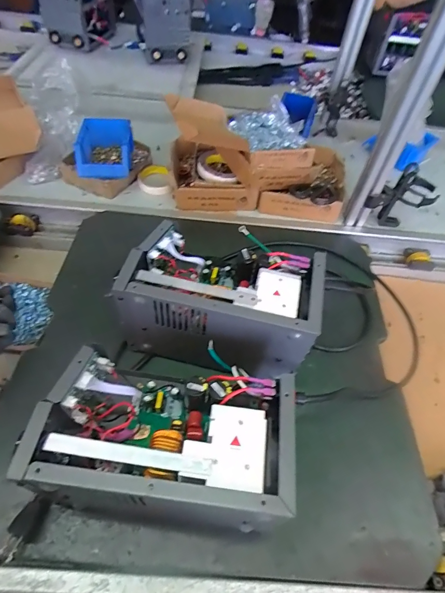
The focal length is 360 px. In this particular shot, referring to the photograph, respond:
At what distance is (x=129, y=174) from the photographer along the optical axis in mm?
806

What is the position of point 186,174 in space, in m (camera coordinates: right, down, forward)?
(-0.083, -0.283, 0.829)

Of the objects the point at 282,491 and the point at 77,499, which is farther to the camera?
the point at 77,499

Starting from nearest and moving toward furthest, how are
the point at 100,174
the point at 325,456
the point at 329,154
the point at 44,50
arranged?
the point at 325,456 < the point at 100,174 < the point at 329,154 < the point at 44,50

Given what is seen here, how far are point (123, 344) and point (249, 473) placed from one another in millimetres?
309

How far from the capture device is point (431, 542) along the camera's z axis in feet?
1.429

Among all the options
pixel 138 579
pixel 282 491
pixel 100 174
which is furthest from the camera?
pixel 100 174

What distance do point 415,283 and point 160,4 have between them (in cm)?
112.2

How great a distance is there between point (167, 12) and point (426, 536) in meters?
1.460

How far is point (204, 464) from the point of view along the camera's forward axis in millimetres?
338

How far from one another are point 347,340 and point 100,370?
1.316 ft

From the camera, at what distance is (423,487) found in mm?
474

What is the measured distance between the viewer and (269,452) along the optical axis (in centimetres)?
35.1

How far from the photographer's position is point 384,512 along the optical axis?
1.492 feet

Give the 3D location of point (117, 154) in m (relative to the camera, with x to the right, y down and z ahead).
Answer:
(-0.246, -0.334, 0.833)

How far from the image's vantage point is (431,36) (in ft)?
1.726

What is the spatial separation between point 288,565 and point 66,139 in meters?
0.940

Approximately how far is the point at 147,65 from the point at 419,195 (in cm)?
102.7

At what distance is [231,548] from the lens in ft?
1.369

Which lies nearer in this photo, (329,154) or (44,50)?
(329,154)

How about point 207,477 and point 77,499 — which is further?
point 77,499

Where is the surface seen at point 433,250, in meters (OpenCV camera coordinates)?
(0.476, -0.105, 0.801)

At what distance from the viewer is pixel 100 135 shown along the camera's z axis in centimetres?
81.3
